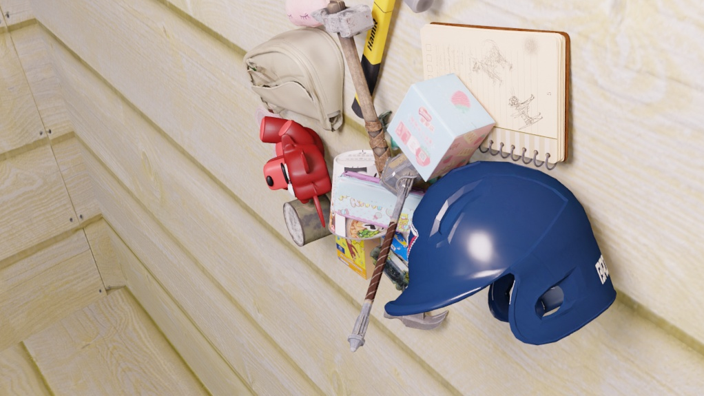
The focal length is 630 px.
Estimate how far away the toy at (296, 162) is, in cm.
112.5
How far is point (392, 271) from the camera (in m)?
1.15
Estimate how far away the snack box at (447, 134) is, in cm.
81.6
